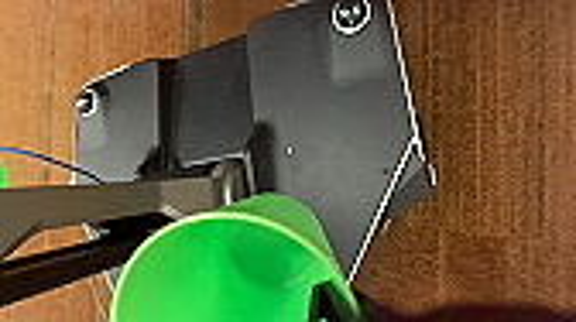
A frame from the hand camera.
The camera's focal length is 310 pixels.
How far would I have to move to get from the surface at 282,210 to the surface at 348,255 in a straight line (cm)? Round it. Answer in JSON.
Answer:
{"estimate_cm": 27}
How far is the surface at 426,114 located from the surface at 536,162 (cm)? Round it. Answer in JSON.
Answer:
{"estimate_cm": 22}
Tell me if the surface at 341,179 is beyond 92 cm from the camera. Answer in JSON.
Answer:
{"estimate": false}
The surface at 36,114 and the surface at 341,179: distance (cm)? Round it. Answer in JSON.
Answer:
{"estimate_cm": 125}
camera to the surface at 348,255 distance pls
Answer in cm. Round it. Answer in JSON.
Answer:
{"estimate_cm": 41}
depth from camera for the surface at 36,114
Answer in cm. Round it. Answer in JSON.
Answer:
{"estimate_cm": 115}
